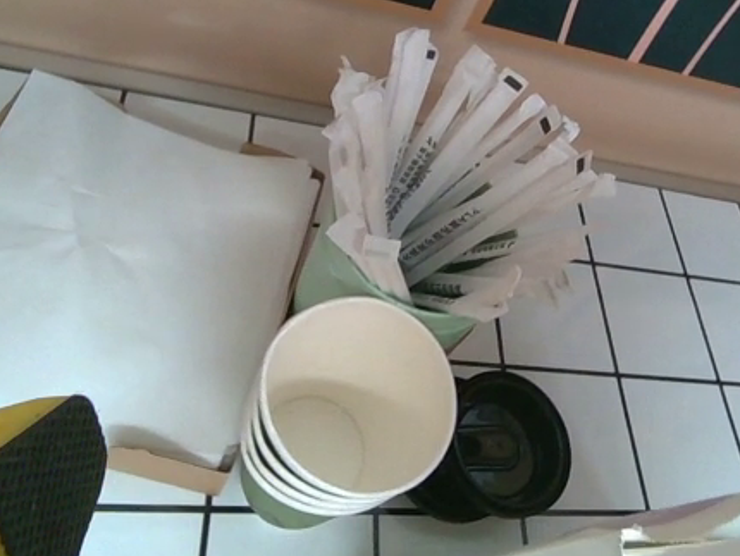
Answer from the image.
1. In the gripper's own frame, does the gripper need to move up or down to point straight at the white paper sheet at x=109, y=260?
You'd move down.
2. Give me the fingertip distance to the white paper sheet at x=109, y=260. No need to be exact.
The gap is 36 centimeters.
